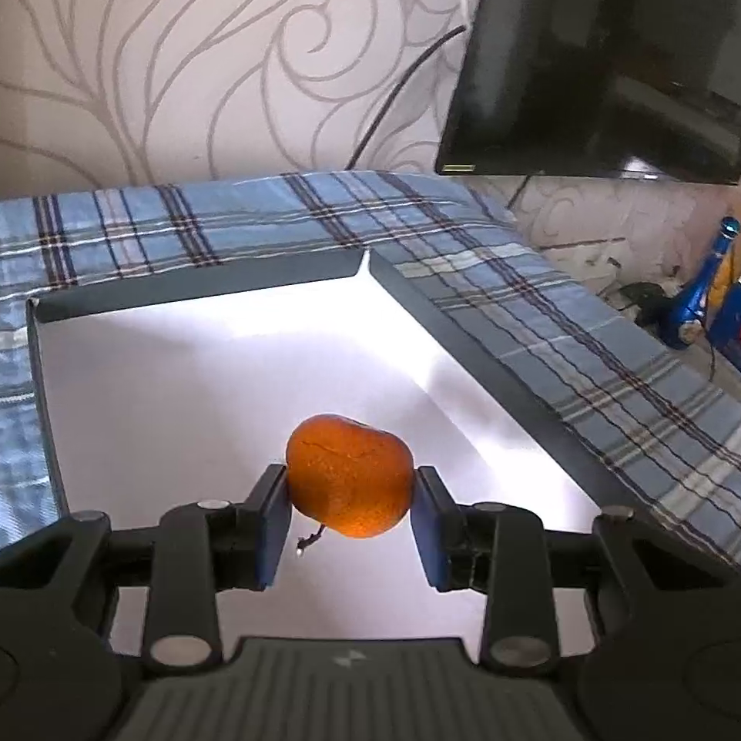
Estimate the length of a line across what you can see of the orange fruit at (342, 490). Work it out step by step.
Actual size ≈ 2.7 cm
Edges: (330, 527), (365, 425)
Size in pixels = √((365 - 330)² + (527 - 425)²) = 108 px
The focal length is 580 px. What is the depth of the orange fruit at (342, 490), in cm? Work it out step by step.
Depth = focal length × actual size / size in pixels = 580 × 2.7 / 108 = 14.5 cm
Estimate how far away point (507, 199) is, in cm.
77.4
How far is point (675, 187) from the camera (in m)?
1.045
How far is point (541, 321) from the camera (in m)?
0.353
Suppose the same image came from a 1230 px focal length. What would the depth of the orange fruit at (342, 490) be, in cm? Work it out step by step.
Depth = focal length × actual size / size in pixels = 1230 × 2.7 / 108 = 30.8 cm
